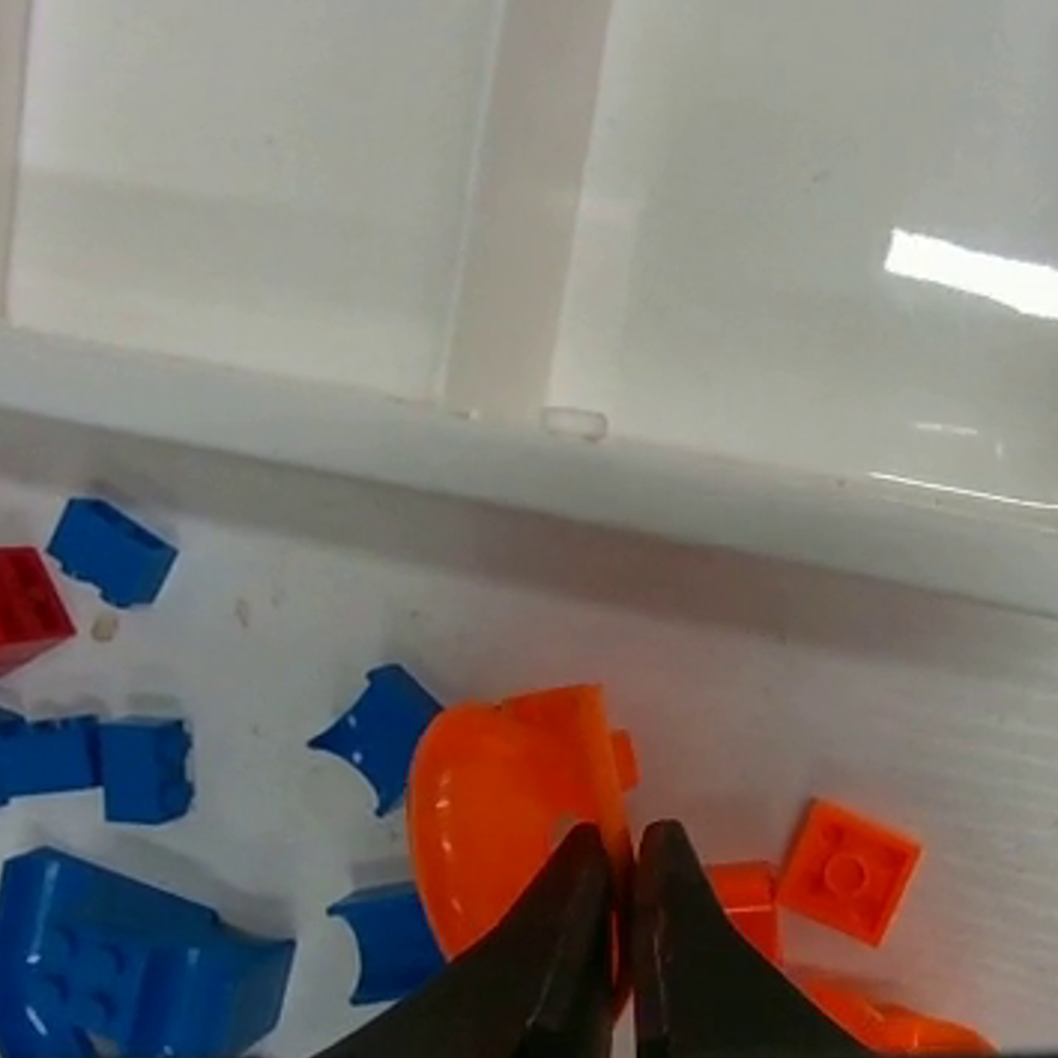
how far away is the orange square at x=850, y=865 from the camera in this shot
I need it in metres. Approx. 0.167 m.
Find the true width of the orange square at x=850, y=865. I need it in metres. Approx. 0.017 m.
